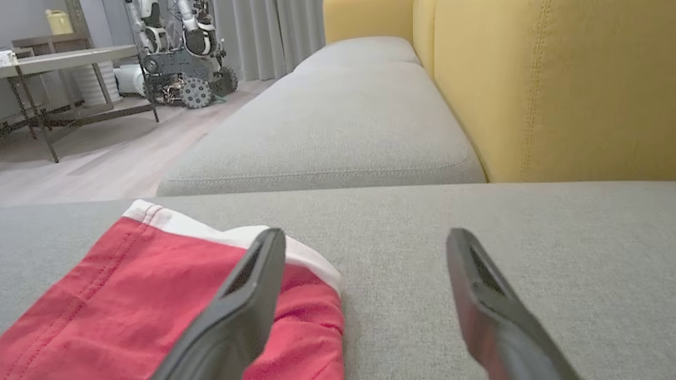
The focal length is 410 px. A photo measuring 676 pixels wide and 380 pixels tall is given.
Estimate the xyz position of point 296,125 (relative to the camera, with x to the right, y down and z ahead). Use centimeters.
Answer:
(-7.7, -12.3, 79.8)

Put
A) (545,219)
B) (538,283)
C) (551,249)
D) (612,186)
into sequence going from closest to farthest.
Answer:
(538,283), (551,249), (545,219), (612,186)

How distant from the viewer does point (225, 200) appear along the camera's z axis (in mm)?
490

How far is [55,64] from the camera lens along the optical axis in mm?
1944

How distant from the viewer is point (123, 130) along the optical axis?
2.467m

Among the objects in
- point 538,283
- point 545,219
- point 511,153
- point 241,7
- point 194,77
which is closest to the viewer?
point 538,283

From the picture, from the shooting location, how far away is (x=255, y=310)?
0.090m

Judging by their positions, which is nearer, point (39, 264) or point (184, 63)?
point (39, 264)

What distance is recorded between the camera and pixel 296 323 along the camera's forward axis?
0.743 feet

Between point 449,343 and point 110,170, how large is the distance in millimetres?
1909

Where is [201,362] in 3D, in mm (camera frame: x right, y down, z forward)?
(-25, 32, 76)

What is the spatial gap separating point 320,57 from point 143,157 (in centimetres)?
94.8

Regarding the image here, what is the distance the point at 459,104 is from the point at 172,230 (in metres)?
0.804

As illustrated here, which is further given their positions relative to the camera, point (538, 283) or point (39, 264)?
point (39, 264)

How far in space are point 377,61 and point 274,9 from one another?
2.282 metres

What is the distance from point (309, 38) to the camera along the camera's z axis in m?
3.600

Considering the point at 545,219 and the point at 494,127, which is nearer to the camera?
the point at 545,219

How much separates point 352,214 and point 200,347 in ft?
1.096

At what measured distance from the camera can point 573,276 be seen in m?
0.285

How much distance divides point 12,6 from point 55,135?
1.047 m

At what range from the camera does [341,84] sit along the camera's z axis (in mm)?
1108

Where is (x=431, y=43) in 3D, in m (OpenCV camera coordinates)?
(0.365, -0.567, 1.600)

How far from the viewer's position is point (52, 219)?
1.627 ft
